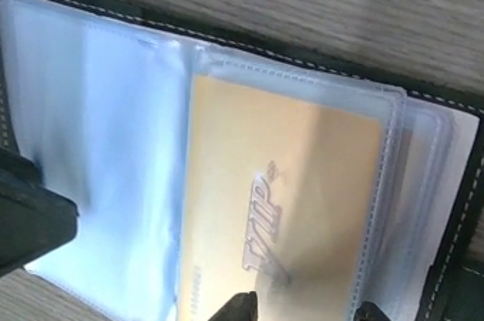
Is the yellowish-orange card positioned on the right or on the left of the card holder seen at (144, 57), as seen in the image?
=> right
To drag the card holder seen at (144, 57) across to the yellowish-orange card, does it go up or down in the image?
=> down
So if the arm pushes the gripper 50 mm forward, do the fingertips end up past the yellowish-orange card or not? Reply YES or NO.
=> YES
